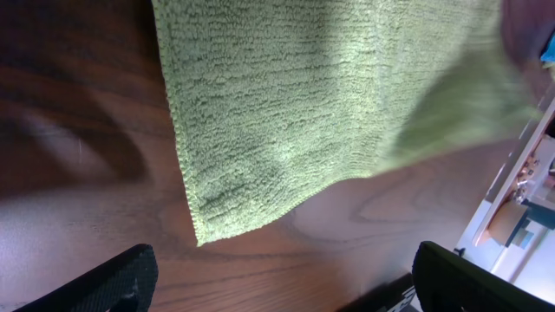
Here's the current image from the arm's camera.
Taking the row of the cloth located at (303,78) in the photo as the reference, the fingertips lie below it.
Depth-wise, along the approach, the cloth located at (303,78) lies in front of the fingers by 7.6 cm.
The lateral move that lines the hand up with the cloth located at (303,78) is 1.3 cm right.
